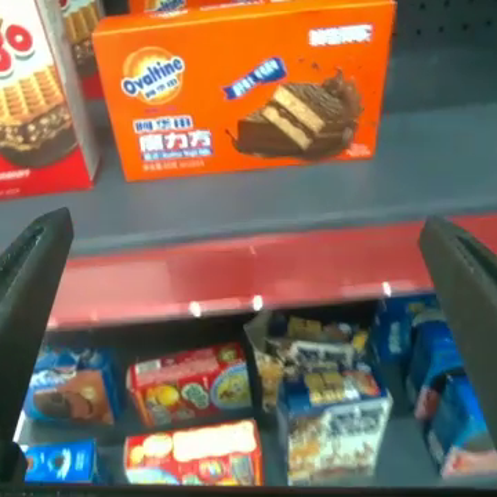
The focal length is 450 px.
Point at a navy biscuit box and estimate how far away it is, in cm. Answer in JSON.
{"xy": [334, 405], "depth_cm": 46.3}
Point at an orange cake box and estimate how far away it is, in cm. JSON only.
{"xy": [245, 82], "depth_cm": 28.0}
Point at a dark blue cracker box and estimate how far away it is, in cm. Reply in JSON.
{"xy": [460, 441], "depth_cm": 50.4}
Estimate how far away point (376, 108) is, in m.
0.294
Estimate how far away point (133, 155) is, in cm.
31.3
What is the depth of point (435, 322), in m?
0.587
